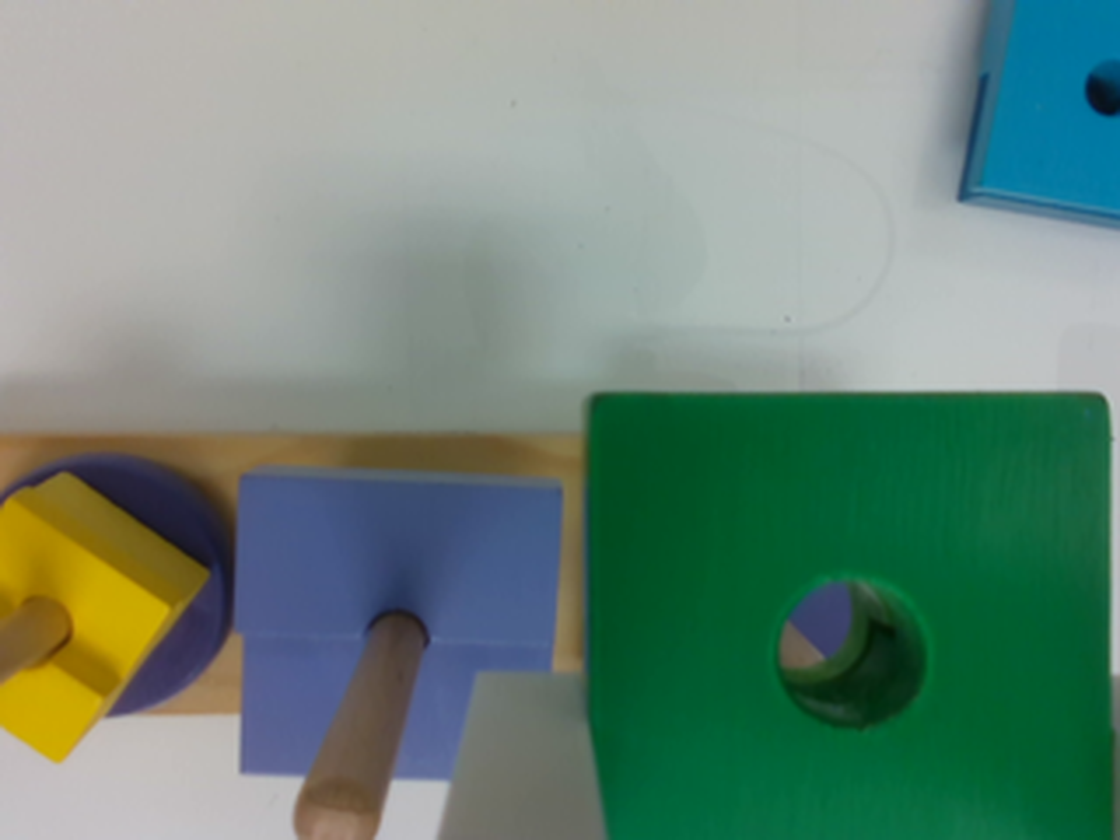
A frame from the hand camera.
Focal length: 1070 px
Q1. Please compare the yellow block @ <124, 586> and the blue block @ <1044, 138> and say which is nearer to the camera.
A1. yellow block

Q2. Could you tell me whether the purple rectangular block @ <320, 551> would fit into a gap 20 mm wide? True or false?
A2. false

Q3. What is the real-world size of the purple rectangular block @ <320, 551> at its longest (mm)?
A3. 75

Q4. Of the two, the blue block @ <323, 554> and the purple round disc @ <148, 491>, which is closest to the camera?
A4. blue block

